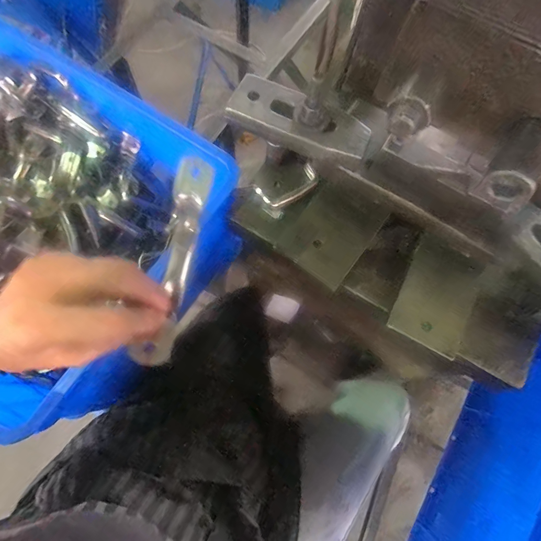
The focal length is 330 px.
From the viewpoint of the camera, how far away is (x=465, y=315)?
34.4 centimetres

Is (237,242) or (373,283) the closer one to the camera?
(373,283)

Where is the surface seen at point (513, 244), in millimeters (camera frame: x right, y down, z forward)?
(243, -26, 334)

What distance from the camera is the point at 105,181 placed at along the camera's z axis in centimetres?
46.4

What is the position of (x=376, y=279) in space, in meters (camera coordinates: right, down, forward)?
(0.121, 0.010, 0.381)

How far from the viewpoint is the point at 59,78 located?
420mm

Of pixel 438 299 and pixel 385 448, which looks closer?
pixel 438 299

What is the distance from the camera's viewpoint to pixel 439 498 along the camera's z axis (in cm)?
44.2

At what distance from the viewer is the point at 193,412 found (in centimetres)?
41.5

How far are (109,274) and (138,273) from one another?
1.5 cm

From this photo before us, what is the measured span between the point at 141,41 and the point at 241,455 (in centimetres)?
136.7

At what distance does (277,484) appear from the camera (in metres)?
0.407

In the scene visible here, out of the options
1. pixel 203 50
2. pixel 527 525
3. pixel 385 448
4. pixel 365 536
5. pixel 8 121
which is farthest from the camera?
pixel 203 50

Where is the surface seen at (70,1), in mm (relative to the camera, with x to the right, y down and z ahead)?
(-382, -513, 637)

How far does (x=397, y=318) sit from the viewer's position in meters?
0.341

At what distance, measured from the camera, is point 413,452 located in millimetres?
1011

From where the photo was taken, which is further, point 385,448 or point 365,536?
point 365,536

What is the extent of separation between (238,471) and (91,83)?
526 mm

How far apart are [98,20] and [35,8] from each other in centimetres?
11.8

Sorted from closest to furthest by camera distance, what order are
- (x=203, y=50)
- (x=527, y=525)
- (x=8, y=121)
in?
(x=527, y=525), (x=8, y=121), (x=203, y=50)

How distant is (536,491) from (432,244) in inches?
10.36

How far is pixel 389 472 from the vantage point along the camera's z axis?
86.1 centimetres

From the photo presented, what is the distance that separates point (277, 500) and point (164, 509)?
14.8cm
